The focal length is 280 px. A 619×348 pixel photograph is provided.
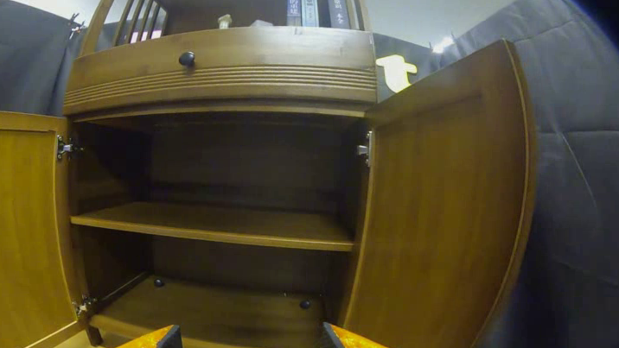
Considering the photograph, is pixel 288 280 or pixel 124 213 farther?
pixel 288 280

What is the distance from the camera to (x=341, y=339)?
0.117 meters

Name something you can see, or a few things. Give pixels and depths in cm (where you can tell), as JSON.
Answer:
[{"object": "bare inner shelf", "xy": [216, 223]}, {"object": "dark knob", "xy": [187, 57], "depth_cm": 36.4}]

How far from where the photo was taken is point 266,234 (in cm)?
43.4

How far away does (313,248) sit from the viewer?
1.350ft

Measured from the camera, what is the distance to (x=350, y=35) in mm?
399

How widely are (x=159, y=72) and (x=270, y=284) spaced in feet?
2.293

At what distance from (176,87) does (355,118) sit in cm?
28.5

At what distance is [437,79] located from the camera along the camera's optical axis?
0.204m

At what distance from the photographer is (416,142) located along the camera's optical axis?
0.832 ft

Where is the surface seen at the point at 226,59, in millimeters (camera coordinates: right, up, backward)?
(-117, 208, -387)

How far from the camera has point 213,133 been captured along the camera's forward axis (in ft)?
2.419

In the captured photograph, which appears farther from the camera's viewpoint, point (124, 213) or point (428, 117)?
point (124, 213)

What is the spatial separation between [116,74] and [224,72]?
202 millimetres

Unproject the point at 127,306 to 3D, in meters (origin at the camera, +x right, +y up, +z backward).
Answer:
(-0.455, -0.376, -0.516)

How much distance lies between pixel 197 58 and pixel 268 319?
2.167 ft

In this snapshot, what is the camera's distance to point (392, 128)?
0.311 meters

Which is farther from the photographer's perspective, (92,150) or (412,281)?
(92,150)
